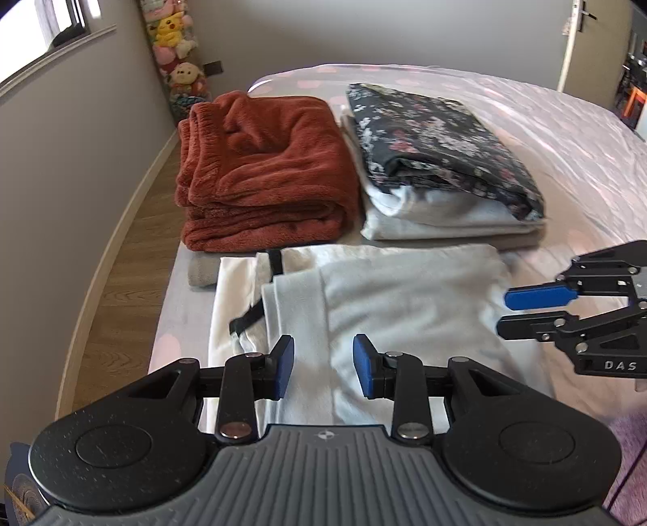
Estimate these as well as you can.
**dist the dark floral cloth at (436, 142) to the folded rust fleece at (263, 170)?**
0.207 m

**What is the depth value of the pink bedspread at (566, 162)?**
0.536 m

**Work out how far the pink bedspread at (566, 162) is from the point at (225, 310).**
0.805 m

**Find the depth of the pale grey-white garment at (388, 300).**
0.208 m

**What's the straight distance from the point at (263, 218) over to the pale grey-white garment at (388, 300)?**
0.204 m

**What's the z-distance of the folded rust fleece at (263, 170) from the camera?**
0.327 m

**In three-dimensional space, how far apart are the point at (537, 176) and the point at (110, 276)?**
1.527 m

